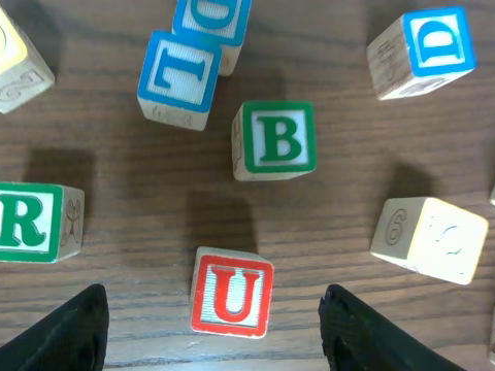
Does the ray from the fingers go within 4.1 centimetres of the green-topped cube at (31, 212)? (Y/N)
Answer:
N
what's the forward distance to the green-topped cube at (31, 212) from the fingertips along the approach axis
Answer:
The forward offset of the green-topped cube at (31, 212) from the gripper's fingertips along the approach axis is 3.8 centimetres.
